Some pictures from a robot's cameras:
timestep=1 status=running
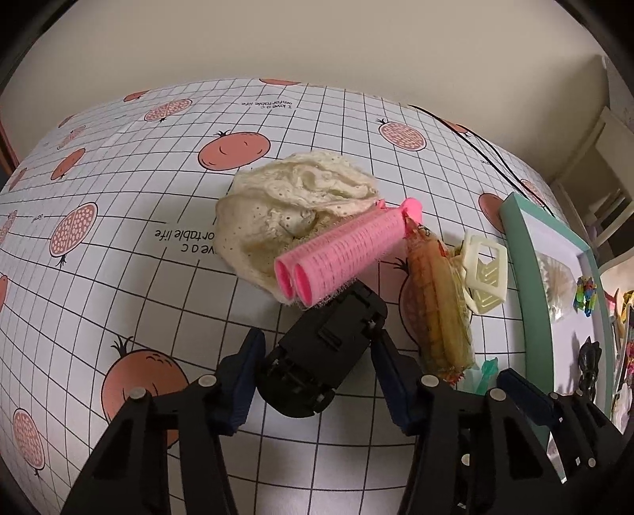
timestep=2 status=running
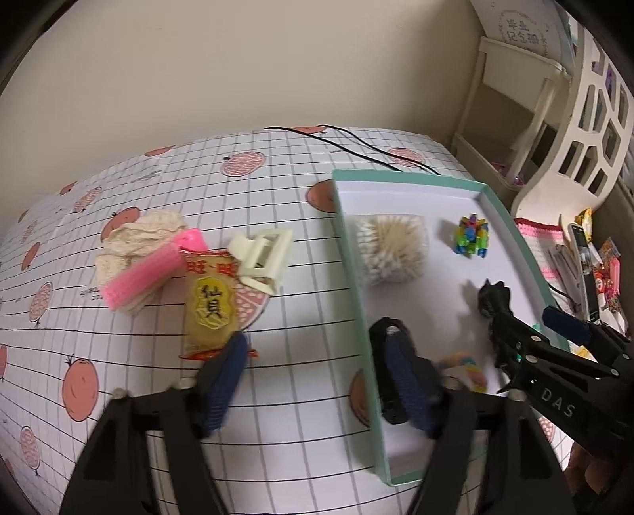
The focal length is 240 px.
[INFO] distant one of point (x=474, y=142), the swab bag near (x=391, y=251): point (x=474, y=142)
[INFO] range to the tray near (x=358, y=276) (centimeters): 18.9
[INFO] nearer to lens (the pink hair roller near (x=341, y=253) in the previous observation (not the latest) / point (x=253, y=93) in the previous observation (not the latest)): pink hair roller near (x=341, y=253) in the previous observation (not the latest)
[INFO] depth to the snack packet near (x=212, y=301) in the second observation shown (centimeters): 16.1
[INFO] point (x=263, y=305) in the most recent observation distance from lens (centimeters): 19.6
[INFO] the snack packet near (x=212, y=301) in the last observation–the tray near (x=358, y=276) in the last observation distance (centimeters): 11.2
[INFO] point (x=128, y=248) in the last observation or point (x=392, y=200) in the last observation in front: point (x=128, y=248) in the last observation
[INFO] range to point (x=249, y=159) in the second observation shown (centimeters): 32.3
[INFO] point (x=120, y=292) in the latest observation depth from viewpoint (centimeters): 14.4
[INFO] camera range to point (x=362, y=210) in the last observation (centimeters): 25.9
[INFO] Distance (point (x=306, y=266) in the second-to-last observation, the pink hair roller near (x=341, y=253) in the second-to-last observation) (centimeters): 1.7
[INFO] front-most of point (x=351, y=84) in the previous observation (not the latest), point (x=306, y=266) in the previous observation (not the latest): point (x=306, y=266) in the previous observation (not the latest)
